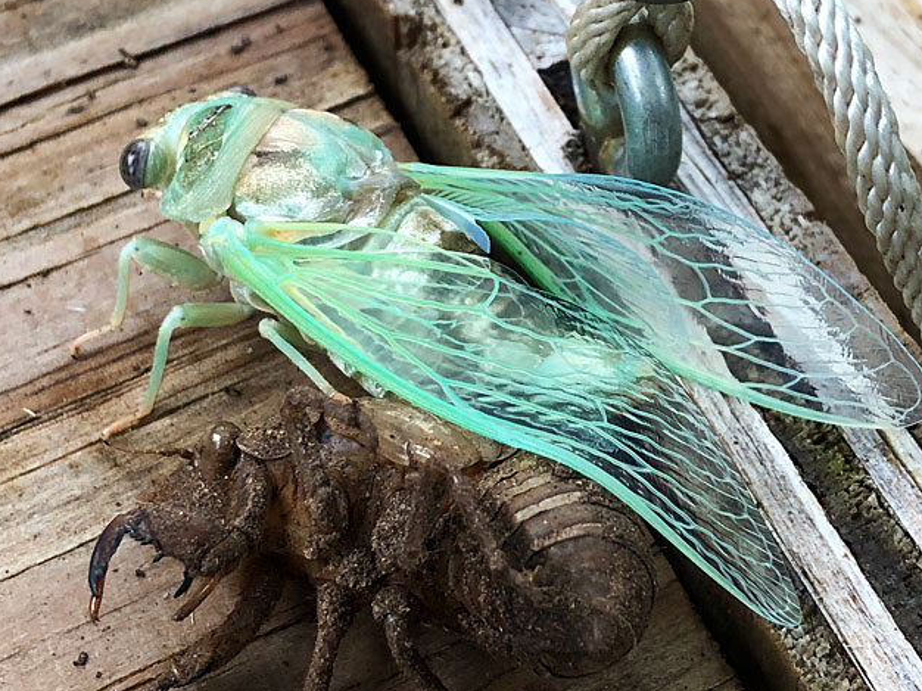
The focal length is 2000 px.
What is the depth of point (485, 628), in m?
0.12
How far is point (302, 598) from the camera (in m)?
0.13
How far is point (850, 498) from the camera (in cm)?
12.5
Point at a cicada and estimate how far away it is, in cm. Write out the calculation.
Position in the image: (523, 326)
Edge pixels: (122, 173), (918, 420)
Size in pixels = √((918 − 122)² + (420 − 173)²) = 833 px
Real size ≈ 5.4 cm
Depth = focal length × real size ÷ size in pixels = 2000 × 5.4 ÷ 833 = 13.0 cm
